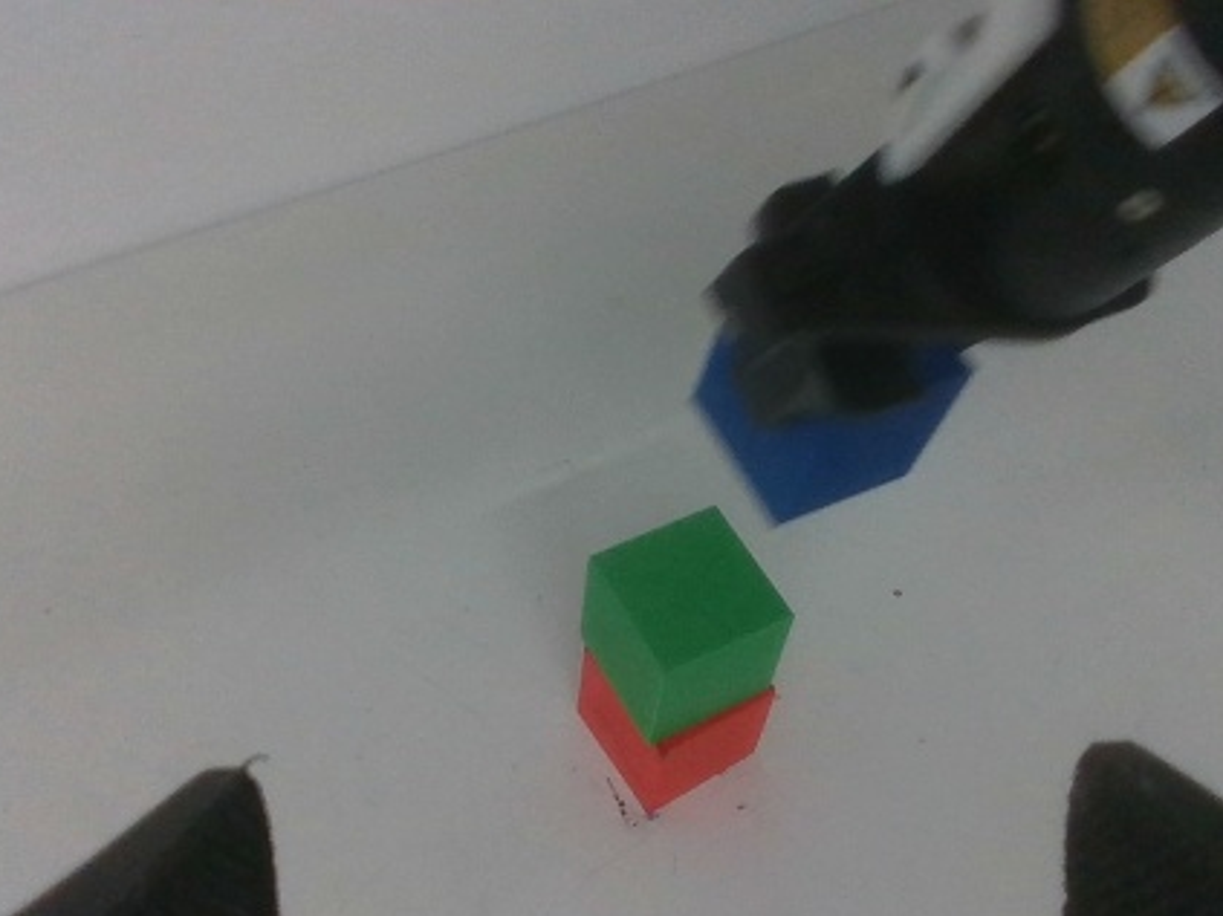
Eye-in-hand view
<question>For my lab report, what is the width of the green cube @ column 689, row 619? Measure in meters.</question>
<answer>Approx. 0.07 m</answer>
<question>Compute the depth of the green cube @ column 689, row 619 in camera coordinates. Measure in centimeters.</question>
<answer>Approx. 41 cm</answer>
